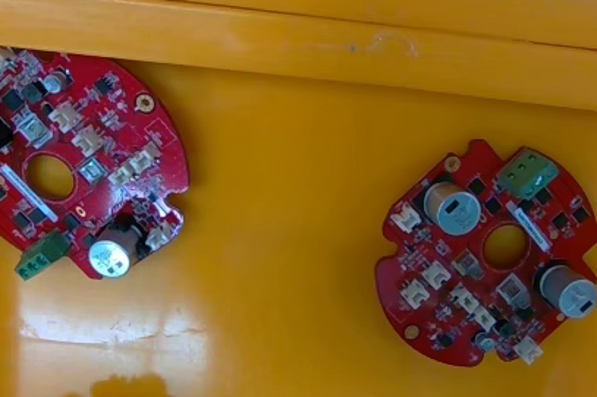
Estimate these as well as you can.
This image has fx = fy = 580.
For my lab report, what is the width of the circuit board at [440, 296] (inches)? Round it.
4 inches

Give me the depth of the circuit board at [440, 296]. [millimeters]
224 millimeters

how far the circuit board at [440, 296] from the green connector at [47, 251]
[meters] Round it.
0.15 meters

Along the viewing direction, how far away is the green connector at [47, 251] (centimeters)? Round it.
21 centimeters

